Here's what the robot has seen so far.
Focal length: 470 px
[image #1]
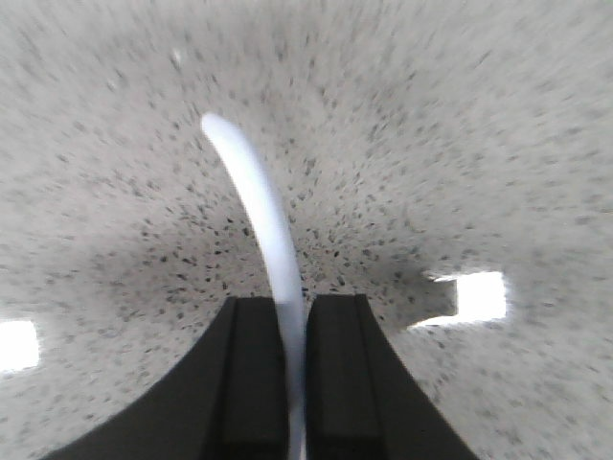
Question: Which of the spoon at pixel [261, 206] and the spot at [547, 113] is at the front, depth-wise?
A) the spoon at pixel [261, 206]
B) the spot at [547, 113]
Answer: A) the spoon at pixel [261, 206]

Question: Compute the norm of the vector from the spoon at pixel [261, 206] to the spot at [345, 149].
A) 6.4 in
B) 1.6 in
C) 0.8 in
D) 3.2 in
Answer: D) 3.2 in

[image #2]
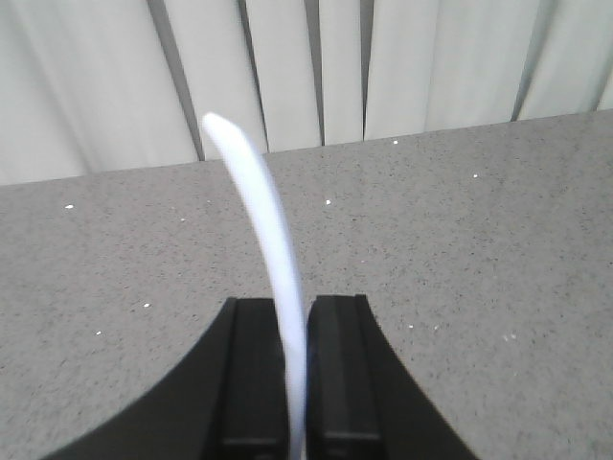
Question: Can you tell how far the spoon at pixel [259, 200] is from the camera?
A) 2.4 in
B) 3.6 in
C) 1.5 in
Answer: B) 3.6 in

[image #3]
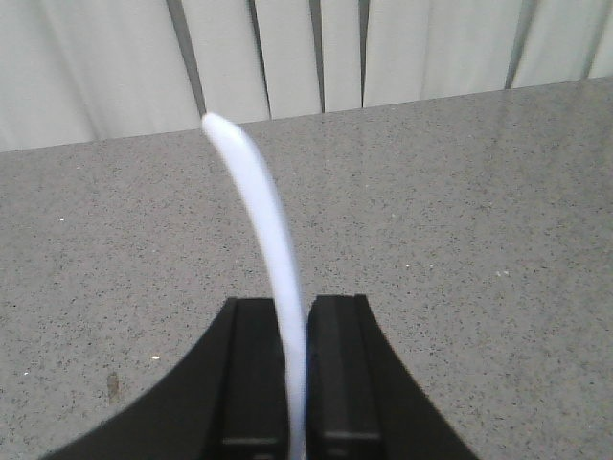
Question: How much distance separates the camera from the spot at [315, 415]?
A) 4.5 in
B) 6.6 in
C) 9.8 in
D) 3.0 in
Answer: D) 3.0 in

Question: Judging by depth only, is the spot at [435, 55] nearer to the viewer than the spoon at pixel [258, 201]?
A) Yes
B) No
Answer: B) No

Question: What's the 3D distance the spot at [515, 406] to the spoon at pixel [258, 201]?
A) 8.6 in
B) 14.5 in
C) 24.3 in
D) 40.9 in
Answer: B) 14.5 in

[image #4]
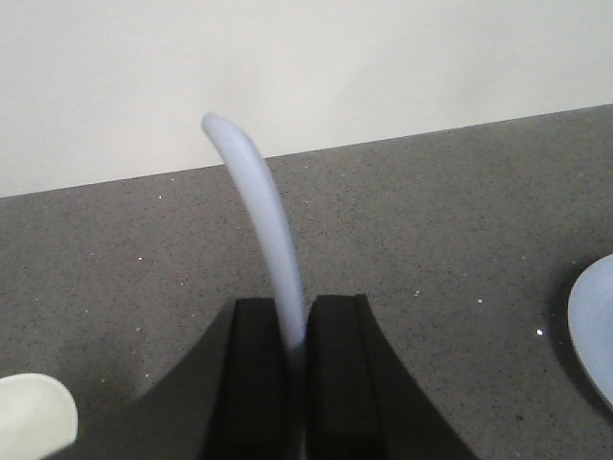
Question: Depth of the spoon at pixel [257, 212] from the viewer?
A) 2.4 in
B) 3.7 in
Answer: B) 3.7 in

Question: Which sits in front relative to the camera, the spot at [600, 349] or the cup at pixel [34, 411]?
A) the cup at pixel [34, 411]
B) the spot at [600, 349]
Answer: A) the cup at pixel [34, 411]

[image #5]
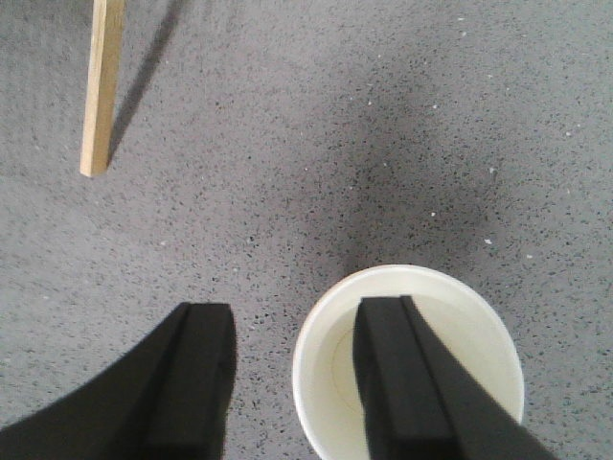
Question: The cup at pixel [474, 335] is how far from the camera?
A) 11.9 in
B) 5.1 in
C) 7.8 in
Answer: C) 7.8 in

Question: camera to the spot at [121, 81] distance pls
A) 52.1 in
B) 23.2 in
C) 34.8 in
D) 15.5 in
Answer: D) 15.5 in

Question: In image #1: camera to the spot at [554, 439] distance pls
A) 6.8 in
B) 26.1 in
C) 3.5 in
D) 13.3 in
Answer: A) 6.8 in

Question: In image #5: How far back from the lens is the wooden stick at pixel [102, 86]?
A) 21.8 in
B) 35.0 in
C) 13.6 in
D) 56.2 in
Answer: C) 13.6 in

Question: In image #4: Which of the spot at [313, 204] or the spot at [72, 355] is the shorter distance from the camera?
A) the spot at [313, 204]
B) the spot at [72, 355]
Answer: B) the spot at [72, 355]

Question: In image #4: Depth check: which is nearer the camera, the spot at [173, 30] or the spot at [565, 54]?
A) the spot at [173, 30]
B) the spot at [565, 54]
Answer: A) the spot at [173, 30]

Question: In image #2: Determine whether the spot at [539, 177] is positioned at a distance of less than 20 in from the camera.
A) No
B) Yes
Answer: A) No

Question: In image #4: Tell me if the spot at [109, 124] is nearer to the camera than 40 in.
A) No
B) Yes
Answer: B) Yes

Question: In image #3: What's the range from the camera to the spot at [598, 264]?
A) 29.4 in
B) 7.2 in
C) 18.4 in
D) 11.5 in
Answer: C) 18.4 in

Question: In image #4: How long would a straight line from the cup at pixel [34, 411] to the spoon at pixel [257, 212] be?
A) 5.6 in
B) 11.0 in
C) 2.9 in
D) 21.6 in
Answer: B) 11.0 in

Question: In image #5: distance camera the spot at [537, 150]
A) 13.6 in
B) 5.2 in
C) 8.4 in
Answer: A) 13.6 in

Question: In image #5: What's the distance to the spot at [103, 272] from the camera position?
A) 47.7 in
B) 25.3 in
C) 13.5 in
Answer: C) 13.5 in

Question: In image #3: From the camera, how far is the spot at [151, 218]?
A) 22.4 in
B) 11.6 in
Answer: A) 22.4 in

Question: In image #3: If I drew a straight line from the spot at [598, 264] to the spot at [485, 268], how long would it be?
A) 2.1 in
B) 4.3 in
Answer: B) 4.3 in

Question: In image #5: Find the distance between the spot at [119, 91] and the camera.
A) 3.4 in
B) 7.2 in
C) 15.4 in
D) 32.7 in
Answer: C) 15.4 in

